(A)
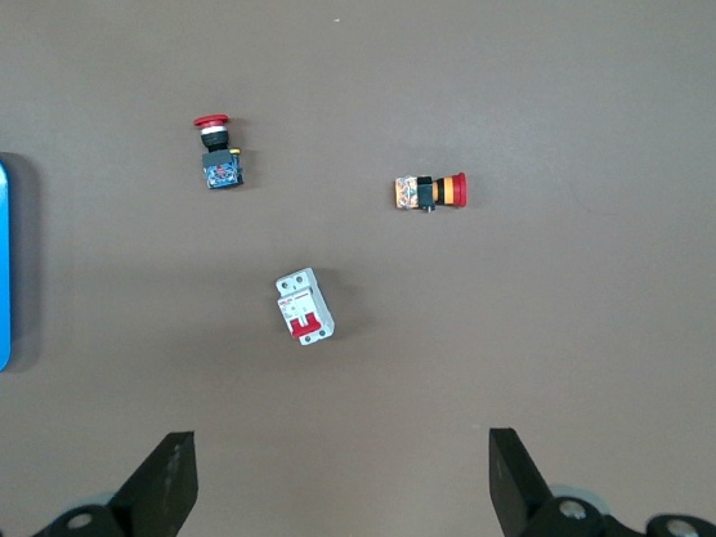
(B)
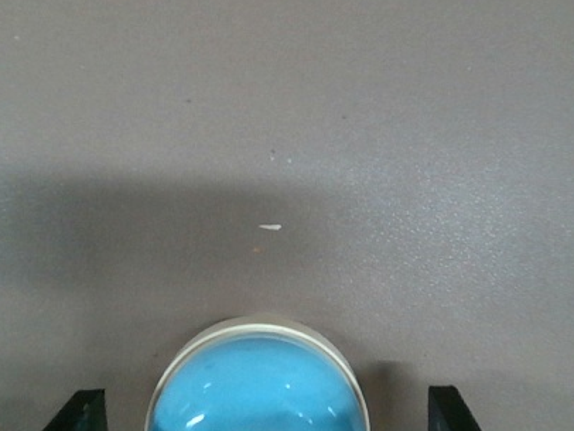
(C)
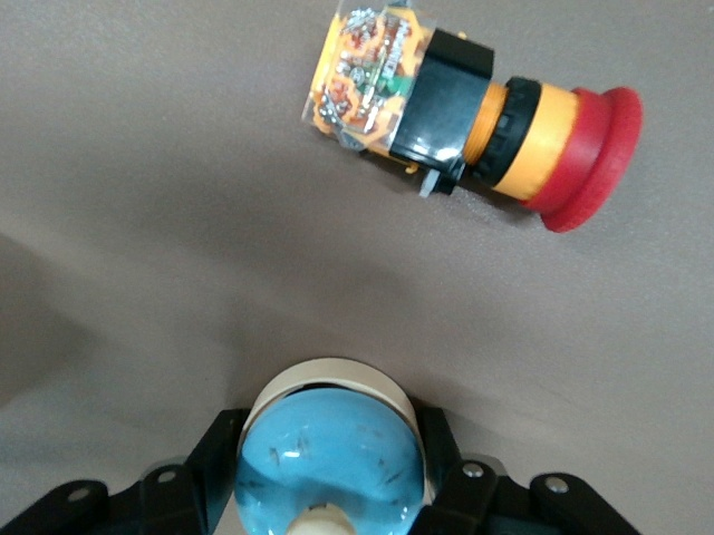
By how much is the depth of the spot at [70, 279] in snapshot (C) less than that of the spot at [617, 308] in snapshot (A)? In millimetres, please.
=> 423 millimetres.
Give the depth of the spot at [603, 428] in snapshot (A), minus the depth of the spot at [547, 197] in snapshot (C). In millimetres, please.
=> 480 millimetres.
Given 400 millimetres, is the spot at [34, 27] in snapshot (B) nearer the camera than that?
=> Yes.
